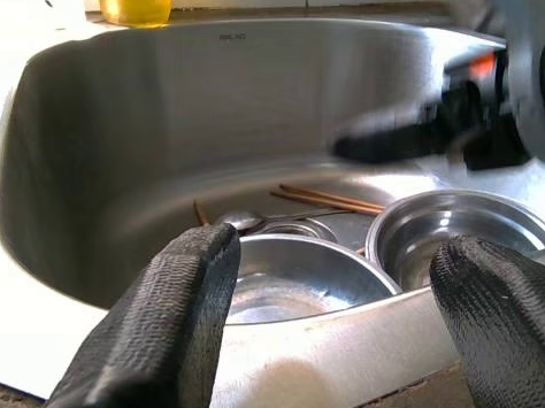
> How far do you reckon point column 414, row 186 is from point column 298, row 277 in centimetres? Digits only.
25.6
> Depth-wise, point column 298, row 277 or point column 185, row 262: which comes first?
point column 185, row 262
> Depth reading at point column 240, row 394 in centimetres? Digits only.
10.1
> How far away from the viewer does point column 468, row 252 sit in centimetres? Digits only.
8.9
